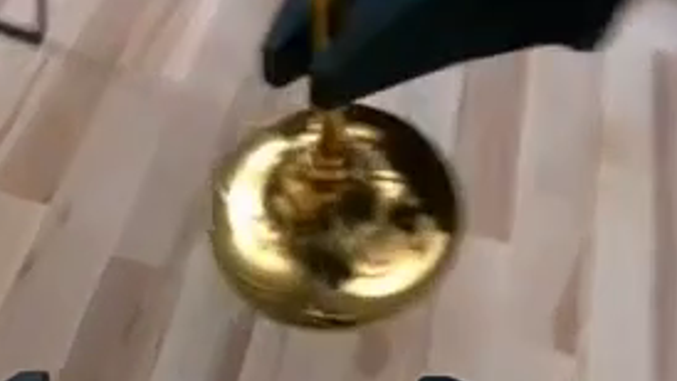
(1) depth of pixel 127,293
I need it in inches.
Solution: It's 16.6 inches away.
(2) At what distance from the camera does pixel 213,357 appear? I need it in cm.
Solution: Roughly 41.4 centimeters from the viewpoint.
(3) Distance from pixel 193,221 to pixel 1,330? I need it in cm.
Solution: That's roughly 12.8 centimeters.
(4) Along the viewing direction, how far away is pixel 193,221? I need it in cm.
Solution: Roughly 46.2 centimeters from the viewpoint.
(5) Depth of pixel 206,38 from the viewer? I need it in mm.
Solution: Close to 554 millimeters.
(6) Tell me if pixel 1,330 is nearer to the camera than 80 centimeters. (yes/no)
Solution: Yes
